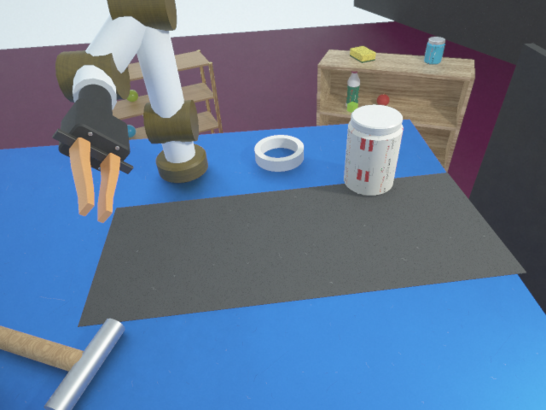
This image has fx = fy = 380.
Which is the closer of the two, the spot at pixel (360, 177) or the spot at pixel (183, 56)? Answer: the spot at pixel (360, 177)
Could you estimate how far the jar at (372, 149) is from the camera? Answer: 24.1 in
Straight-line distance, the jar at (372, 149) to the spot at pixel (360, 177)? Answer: 2.4 in
